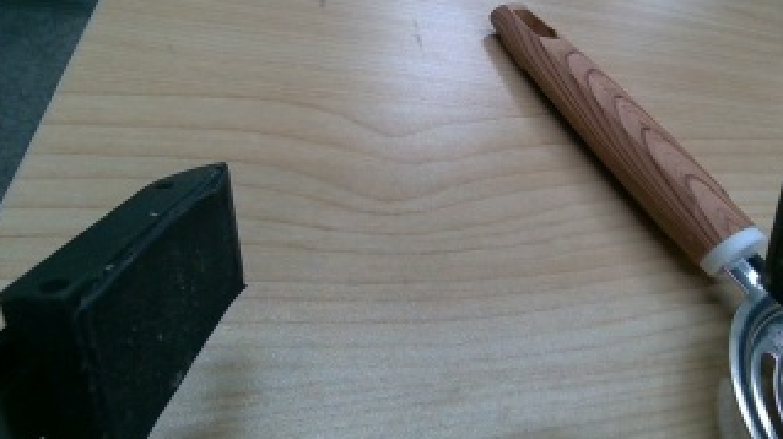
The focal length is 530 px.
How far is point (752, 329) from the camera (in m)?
0.128
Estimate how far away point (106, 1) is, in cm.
17.1
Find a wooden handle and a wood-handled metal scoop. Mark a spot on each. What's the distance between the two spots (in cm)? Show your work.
Wooden handle: pixel (676, 192), depth ≈ 14.6 cm
Wood-handled metal scoop: pixel (776, 354), depth ≈ 12.4 cm
Difference in the image plane ≈ 4.0 cm
Depth difference = 14.6 - 12.4 = 2.2 cm
Straight-line distance = √(difference in the image plane² + depth difference²) = √(4.0² + 2.2²) = 4.6 cm
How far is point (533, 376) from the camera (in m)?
0.120
